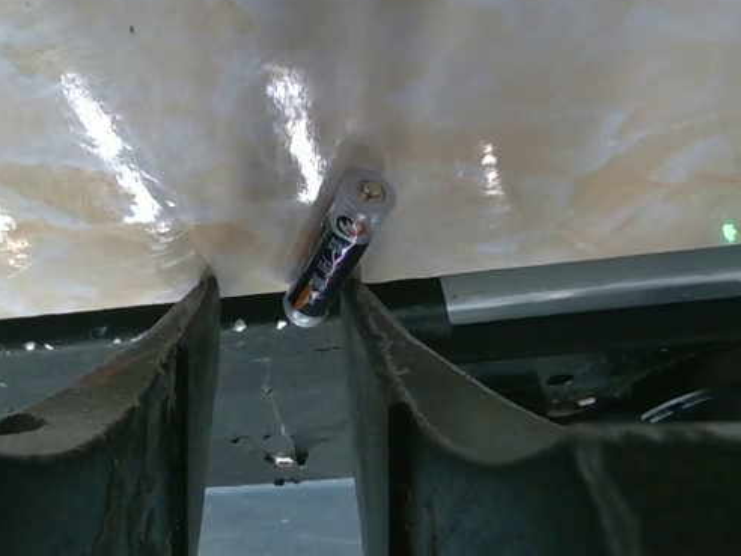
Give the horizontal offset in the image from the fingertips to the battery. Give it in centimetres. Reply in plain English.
Estimate: 1.6 centimeters right.

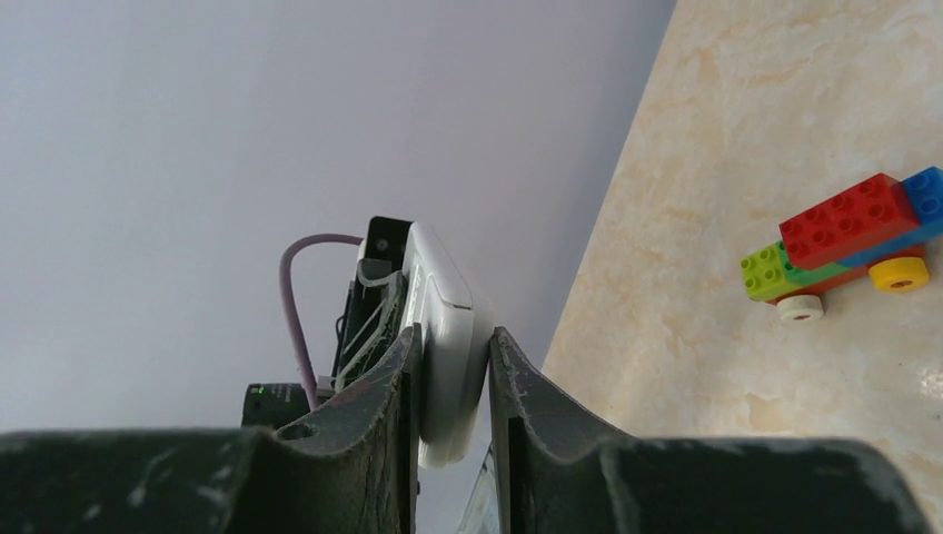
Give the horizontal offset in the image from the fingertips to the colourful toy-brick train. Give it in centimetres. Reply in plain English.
Estimate: 23.0 centimeters right.

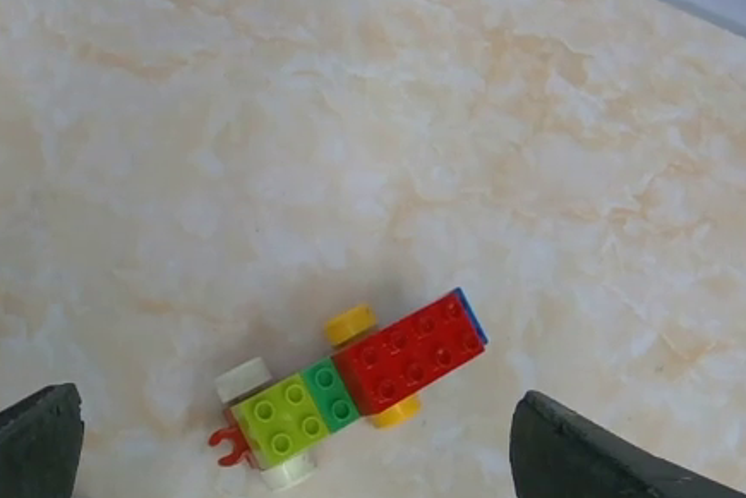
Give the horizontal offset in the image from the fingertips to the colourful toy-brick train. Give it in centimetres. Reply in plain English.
Estimate: 4.5 centimeters right.

